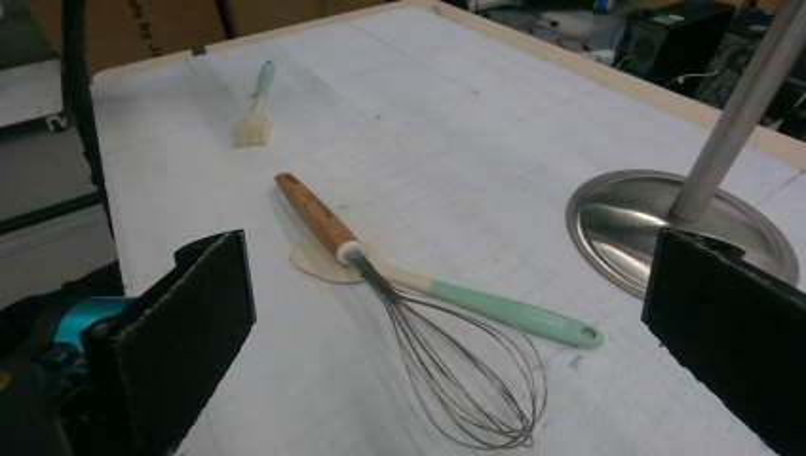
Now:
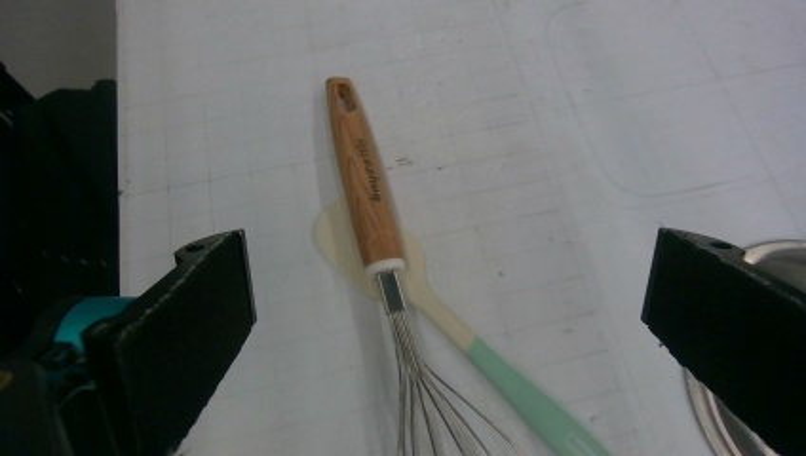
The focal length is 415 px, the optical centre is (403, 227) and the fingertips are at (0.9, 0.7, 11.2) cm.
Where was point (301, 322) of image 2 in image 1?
[297, 317]
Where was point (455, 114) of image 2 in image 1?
[368, 176]
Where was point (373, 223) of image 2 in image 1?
[333, 227]
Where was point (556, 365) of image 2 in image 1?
[499, 281]
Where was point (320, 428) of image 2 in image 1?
[336, 382]
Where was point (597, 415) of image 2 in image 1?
[542, 299]
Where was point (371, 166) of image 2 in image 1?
[321, 204]
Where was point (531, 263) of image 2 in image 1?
[453, 232]
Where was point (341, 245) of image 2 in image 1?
[313, 258]
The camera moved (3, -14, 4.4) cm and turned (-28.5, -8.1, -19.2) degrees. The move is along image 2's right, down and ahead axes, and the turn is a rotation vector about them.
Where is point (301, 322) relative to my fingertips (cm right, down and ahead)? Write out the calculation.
In image 1: (297, 317)
Lens distortion: small
Without the rotation = (297, 317) rotated by (28.5, 8.1, 19.2) degrees = (367, 79)
Shift in y = 79 − 322 = -243 px
Pixels from centre = 79 − 227 = -148 px
Depth = (focal length × move down − pixels from centre × move ahead) / shift = (415 × (-14) − (-148) × 4.4) / (-243) = (-5810 − (-651.2)) / (-243) = -5158.8 / (-243) = 21.2 cm
Right of the camera = (x − centre x) × depth / focal length = (301 − 403) × 21.2 / 415 = -5.2 cm
Down from the camera = (y − centre y) × depth / focal length = (322 − 227) × 21.2 / 415 = 4.9 cm
From the fingertips = (right, down, depth) − fingertips = (-5.2, 4.9, 21.2) − (0.9, 0.7, 11.2) = (-6.1, 4.2, 10.0) cm
Is that point where the fingertips would close? no
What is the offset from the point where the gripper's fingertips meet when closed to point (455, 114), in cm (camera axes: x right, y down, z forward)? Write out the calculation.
In image 1: (368, 176)
Lens distortion: small
Without the rotation = (368, 176) rotated by (28.5, 8.1, 19.2) degrees = (489, -66)
Shift in y = -66 − 114 = -180 px
Pixels from centre = -66 − 227 = -293 px
Depth = (focal length × move down − pixels from centre × move ahead) / shift = (415 × (-14) − (-293) × 4.4) / (-180) = (-5810 − (-1289.2)) / (-180) = -4520.8 / (-180) = 25.1 cm
Right of the camera = (x − centre x) × depth / focal length = (455 − 403) × 25.1 / 415 = 3.1 cm
Down from the camera = (y − centre y) × depth / focal length = (114 − 227) × 25.1 / 415 = -6.8 cm
From the fingertips = (right, down, depth) − fingertips = (3.1, -6.8, 25.1) − (0.9, 0.7, 11.2) = (2.2, -7.5, 13.9) cm
Is that point where the fingertips would close? no
